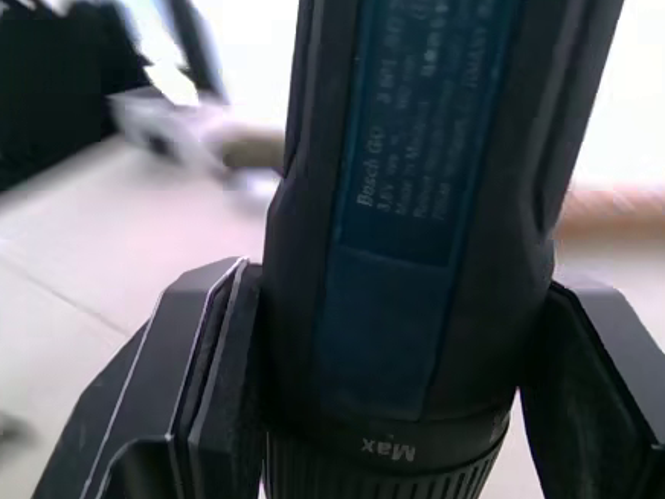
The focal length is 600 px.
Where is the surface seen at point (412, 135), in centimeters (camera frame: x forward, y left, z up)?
(6.1, -0.8, 1.2)

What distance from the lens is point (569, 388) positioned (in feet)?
0.233

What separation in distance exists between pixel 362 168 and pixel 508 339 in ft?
0.091

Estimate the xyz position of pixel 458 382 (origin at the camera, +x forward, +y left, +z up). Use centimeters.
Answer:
(7.2, -1.5, -1.6)

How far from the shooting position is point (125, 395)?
0.061 meters

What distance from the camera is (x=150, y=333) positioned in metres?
0.069

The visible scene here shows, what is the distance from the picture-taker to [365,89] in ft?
0.200

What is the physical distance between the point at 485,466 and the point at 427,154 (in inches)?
1.87

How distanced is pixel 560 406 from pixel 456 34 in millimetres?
46

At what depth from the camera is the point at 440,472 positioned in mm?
78

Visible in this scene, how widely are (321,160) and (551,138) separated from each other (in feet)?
0.080

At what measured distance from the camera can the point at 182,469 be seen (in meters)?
0.057

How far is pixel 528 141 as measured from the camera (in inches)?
2.43

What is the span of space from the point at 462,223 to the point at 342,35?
23mm

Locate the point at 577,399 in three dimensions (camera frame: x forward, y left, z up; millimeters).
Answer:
(69, -28, -17)

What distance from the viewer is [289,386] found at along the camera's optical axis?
3.04 inches

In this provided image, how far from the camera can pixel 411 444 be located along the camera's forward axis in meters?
0.076
